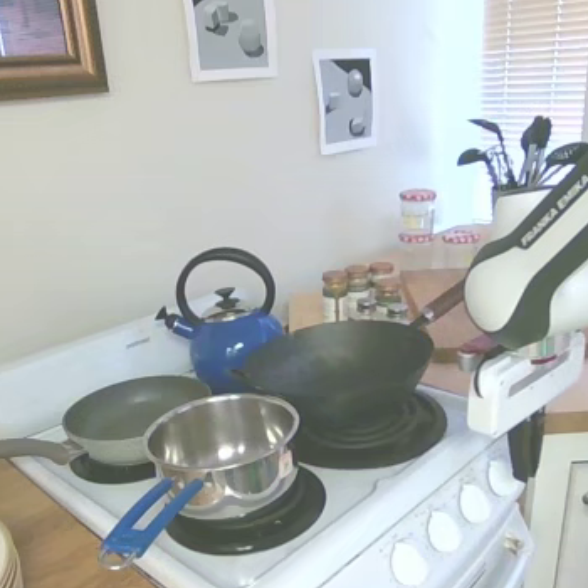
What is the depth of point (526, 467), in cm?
78.9
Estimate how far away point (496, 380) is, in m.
0.690
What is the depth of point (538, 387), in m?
0.748
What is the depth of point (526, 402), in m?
0.736
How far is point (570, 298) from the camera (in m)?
0.575
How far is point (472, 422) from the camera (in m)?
0.716
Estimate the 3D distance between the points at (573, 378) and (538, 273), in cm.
31.1
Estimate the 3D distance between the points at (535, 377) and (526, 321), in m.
0.195
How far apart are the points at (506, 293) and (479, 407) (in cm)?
17.3
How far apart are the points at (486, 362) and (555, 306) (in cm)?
13.6
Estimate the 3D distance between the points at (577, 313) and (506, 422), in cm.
17.1
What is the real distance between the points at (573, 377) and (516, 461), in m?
0.124
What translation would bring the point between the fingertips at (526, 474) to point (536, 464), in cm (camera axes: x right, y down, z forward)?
0.8, -1.4, -1.1
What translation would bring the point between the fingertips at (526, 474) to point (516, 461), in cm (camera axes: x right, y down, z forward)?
-1.6, -1.8, -1.1
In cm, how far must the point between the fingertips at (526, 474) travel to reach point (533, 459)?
2.9
